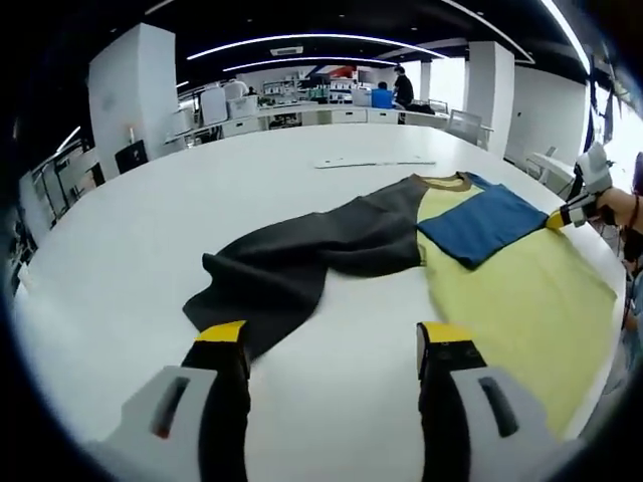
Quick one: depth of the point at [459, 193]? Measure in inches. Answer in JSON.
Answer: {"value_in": 12}
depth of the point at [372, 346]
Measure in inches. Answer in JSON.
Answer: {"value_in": 5}
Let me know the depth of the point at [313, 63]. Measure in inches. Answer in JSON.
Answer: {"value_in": 198}
